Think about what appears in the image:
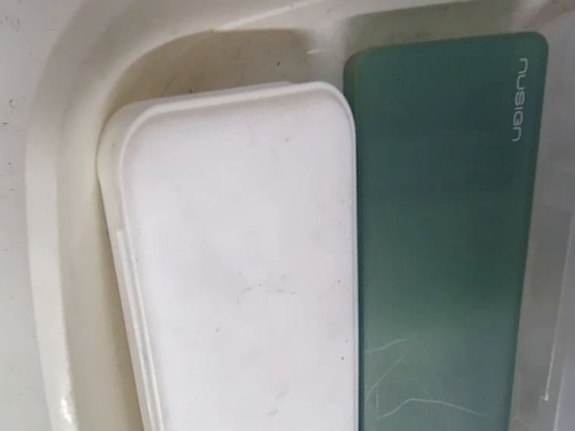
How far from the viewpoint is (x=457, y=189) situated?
21.1 cm

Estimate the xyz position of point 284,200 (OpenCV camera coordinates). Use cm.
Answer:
(-0.2, -0.4, 17.8)

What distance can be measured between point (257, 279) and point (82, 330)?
2.36 inches

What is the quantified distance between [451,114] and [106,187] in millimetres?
127

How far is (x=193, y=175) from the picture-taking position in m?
0.16

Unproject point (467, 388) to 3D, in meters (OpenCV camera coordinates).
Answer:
(0.078, 0.073, 0.232)

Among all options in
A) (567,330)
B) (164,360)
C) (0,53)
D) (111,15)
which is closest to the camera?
(111,15)

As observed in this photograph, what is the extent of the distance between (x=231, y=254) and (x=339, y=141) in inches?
2.08

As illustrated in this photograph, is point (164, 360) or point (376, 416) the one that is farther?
point (376, 416)

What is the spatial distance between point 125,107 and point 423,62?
0.11 metres

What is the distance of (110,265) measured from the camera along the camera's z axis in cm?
17.7

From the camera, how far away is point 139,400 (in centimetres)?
20.1

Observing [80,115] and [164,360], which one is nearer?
[80,115]

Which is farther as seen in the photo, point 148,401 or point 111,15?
point 148,401

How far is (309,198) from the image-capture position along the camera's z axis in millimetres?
184

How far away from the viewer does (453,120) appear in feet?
0.67

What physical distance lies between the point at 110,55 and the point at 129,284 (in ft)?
0.21

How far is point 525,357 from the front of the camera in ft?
0.76

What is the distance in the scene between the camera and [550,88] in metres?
0.21

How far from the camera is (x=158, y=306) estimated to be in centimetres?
16.4

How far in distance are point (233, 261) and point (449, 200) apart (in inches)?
3.55

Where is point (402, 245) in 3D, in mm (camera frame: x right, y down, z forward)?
(44, 12, 211)

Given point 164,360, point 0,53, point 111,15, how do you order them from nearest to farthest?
point 111,15 → point 164,360 → point 0,53
